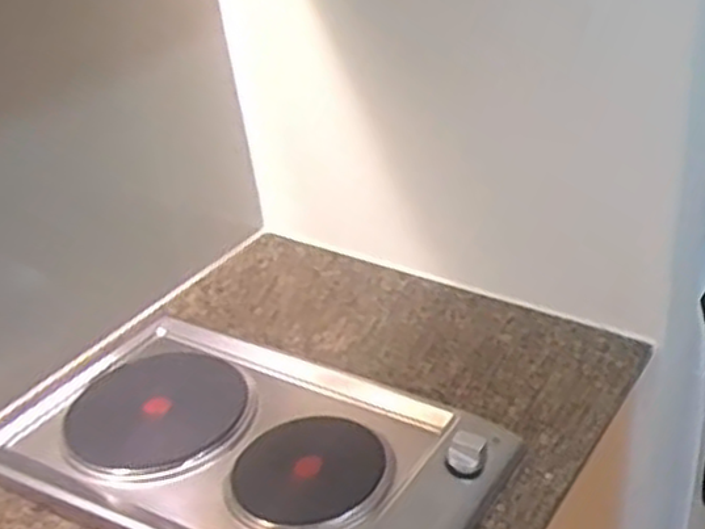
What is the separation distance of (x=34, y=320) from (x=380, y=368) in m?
0.426

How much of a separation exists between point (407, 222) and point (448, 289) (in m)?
0.200

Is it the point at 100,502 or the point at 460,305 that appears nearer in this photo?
the point at 100,502

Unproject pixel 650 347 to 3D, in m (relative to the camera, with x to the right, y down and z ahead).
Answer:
(0.355, 0.098, 1.034)

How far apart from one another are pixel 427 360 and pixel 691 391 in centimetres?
45.4

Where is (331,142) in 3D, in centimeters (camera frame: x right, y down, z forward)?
(-2.1, -16.1, 126.3)

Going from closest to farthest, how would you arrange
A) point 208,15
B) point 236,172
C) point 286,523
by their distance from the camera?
point 286,523
point 208,15
point 236,172

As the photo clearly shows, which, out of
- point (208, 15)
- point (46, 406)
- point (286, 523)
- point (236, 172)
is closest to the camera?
point (286, 523)

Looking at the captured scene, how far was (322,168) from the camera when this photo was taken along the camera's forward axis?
1.292 meters

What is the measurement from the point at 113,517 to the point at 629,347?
1.923ft

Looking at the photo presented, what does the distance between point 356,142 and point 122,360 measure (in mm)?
413

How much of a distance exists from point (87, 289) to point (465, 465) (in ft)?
1.950

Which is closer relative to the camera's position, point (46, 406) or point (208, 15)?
point (46, 406)

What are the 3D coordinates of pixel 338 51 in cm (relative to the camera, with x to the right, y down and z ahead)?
(-1.1, -25.8, 116.3)

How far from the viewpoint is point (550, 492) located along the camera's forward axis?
865 mm

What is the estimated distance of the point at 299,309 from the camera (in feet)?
3.901

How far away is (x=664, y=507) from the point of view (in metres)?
1.336

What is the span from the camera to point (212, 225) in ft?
4.596

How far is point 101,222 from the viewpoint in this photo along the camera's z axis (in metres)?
1.268

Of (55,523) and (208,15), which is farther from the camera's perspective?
(208,15)

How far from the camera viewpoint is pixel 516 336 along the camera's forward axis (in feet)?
3.514

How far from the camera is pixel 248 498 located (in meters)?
0.901

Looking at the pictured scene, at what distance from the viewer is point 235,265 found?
4.182 ft
